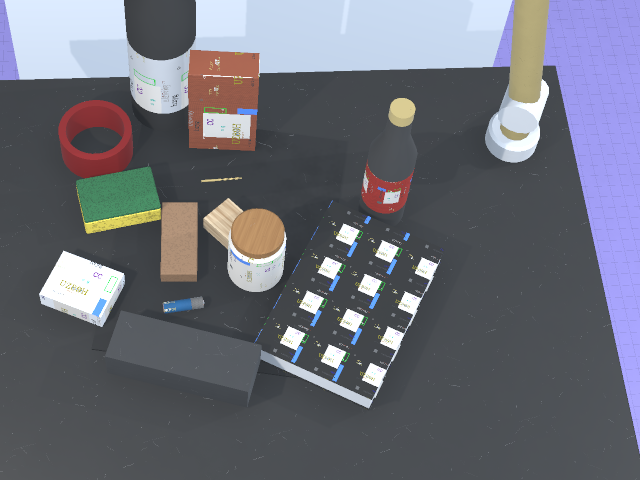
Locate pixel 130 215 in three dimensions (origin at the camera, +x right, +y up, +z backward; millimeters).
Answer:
(-243, 31, -1747)

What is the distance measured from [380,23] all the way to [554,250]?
61.6cm

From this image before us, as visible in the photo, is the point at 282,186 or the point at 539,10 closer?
the point at 539,10

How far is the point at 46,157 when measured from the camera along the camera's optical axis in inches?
71.47

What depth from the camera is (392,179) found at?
169.3 cm

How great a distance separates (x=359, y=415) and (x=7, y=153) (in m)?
0.588

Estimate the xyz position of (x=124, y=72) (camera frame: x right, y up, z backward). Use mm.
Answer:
(-329, 282, -2300)

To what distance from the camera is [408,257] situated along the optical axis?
1738 mm

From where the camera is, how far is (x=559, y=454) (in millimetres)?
1656

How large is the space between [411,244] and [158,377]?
1.201 ft

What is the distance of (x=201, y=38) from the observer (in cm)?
223.9

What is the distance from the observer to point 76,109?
1799 mm

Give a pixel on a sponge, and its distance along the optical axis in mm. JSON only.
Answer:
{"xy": [118, 199], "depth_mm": 1748}

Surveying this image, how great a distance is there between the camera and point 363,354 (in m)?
1.665

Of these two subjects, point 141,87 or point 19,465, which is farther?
point 141,87

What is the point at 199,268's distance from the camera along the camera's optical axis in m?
1.745

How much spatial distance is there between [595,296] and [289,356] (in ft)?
1.365

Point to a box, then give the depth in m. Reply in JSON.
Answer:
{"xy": [223, 99], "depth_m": 1.740}

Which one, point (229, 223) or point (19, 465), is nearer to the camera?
point (19, 465)
